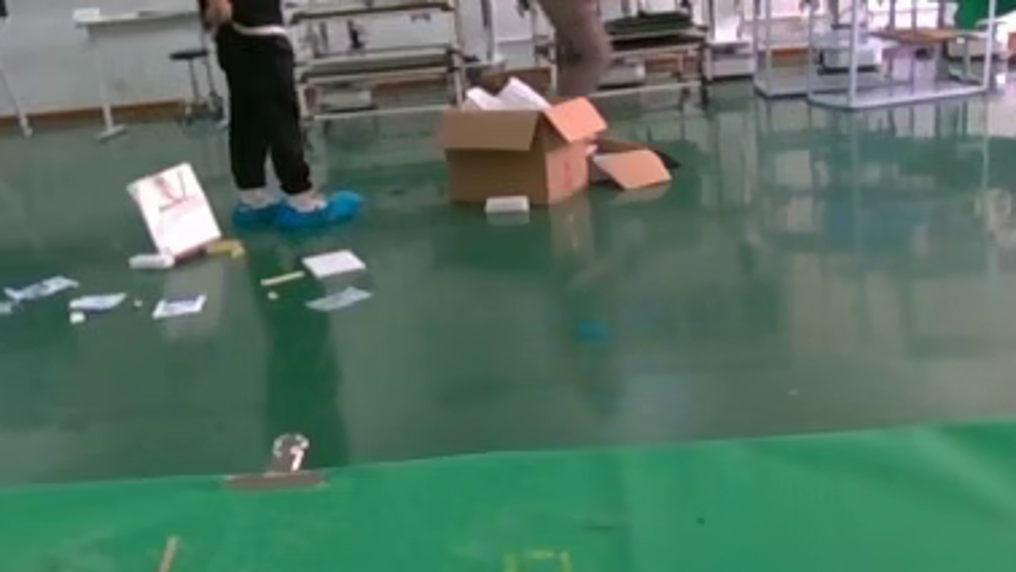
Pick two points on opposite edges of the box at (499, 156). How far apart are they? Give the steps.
Real size: about 60.8 cm
Endpoints: (446, 160), (588, 150)
Size in pixels = sqrt((588 - 446)^2 + (160 - 150)^2) = 142 px
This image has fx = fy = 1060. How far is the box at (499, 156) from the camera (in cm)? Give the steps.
Distance = focal length * real size / size in pixels = 1060 * 60.8 / 142 = 453.9 cm
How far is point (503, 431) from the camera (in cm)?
266.3
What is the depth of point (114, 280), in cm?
405.1
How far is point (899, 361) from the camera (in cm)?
291.3
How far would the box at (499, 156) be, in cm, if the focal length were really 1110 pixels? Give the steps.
Distance = focal length * real size / size in pixels = 1110 * 60.8 / 142 = 475.3 cm
